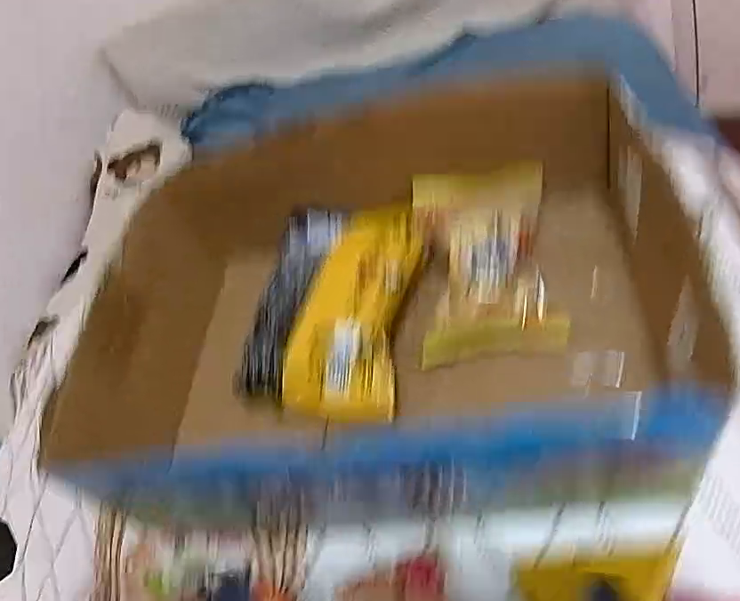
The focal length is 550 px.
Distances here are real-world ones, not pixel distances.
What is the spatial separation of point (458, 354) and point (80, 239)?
1.392m

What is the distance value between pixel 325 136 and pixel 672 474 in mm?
304

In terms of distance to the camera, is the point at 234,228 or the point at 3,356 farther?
the point at 3,356

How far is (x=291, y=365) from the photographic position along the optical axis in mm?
341

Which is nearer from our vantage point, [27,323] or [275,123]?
[27,323]

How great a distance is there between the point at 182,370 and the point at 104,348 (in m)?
0.077

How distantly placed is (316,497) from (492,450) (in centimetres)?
9.1

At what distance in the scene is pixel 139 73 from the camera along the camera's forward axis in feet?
5.292

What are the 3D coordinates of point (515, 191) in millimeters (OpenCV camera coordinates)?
(100, -80, 377)

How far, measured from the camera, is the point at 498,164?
0.376 meters

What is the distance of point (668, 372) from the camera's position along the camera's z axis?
10.40 inches

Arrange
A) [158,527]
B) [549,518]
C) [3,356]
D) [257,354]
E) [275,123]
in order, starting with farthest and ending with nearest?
1. [275,123]
2. [3,356]
3. [257,354]
4. [158,527]
5. [549,518]

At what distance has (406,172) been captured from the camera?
0.393m

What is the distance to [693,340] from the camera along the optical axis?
22.1 cm

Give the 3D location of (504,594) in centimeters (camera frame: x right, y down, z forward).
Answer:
(6.9, 14.8, 24.6)

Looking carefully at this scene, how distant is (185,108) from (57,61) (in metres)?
0.483

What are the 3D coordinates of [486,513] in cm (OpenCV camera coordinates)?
(5.7, 10.2, 24.8)

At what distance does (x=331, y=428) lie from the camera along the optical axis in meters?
0.336

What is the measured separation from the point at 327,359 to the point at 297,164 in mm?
153

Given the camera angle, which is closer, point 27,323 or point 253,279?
point 253,279

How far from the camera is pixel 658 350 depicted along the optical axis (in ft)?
0.921

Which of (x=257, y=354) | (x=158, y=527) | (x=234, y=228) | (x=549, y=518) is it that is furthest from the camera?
(x=234, y=228)

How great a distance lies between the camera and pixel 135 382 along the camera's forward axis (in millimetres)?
359
